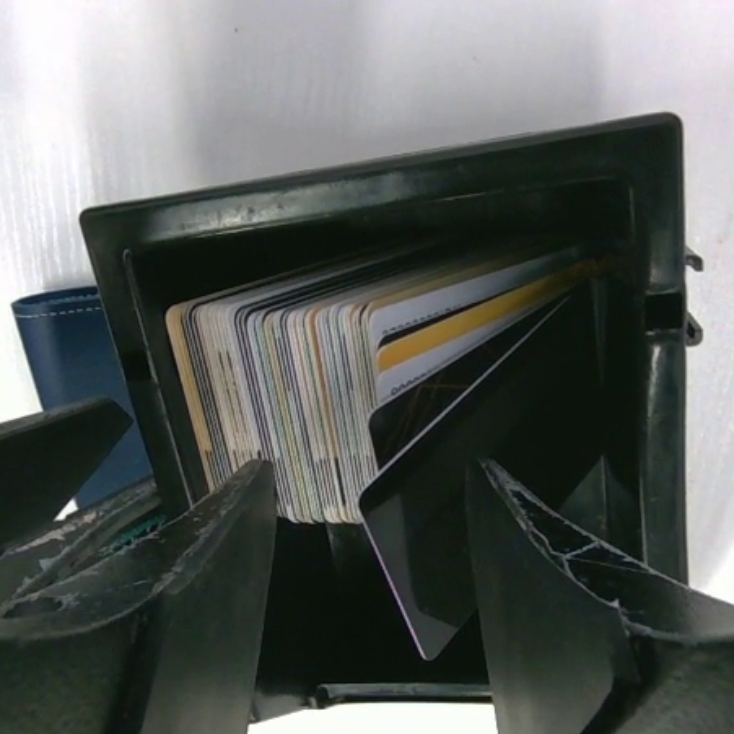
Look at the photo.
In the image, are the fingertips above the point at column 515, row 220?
no
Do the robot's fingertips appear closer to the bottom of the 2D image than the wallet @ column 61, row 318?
yes
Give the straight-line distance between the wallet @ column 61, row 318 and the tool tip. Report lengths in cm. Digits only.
13.5
